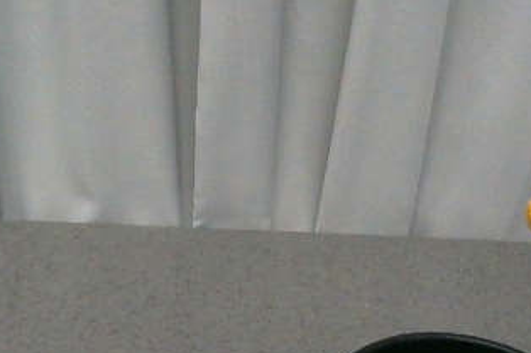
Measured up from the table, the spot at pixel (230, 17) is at 21.4 cm.
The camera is 35.0 cm above the table.
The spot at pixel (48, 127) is 9.9 cm above the table.
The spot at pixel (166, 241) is 0.0 cm above the table.
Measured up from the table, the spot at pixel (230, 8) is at 22.1 cm.
